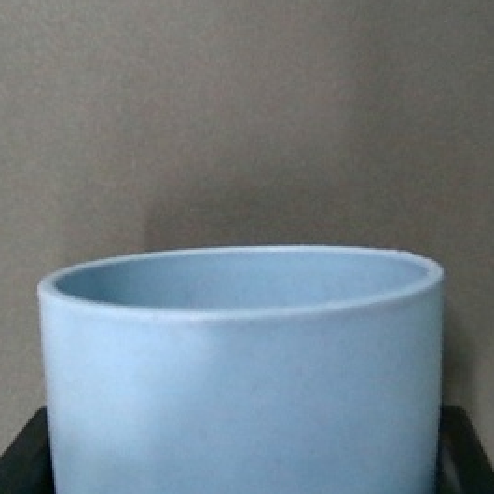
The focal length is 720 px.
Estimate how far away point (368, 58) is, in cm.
18.6
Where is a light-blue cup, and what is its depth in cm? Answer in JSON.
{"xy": [245, 396], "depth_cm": 10.8}
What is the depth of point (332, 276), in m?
0.166
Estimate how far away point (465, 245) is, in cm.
18.3
